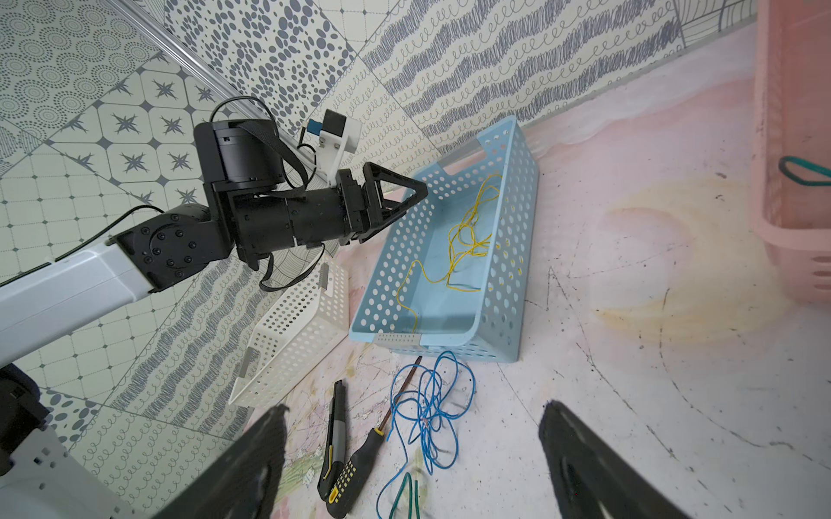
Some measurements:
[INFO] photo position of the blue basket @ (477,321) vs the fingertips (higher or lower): Higher
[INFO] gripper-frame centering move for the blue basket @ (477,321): Right: 5 centimetres, then down: 7 centimetres
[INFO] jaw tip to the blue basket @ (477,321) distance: 16 centimetres
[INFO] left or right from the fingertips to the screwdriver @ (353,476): Left
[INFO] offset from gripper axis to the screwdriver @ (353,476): Left: 7 centimetres, then down: 28 centimetres
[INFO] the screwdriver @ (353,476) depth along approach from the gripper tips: 13 centimetres
